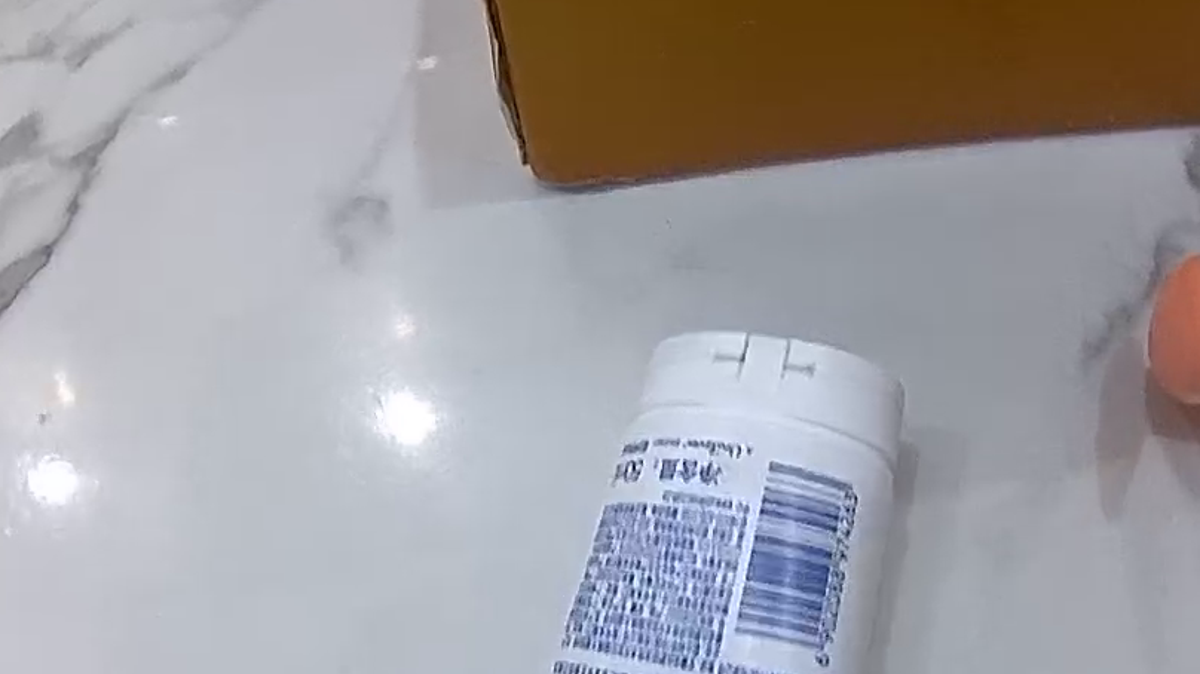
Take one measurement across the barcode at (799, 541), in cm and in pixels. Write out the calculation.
True size ≈ 2.4 cm
Opposite edges: (778, 639), (815, 472)
Size in the image = √((815 - 778)² + (639 - 472)²) = 171 px
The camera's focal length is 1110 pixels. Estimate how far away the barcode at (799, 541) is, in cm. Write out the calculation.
Distance = focal length × true size / size in the image = 1110 × 2.4 / 171 = 15.6 cm
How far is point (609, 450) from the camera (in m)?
0.192
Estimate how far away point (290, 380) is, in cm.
20.4
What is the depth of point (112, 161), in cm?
24.0
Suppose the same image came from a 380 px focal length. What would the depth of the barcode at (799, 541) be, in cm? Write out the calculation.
Distance = focal length × true size / size in the image = 380 × 2.4 / 171 = 5.3 cm
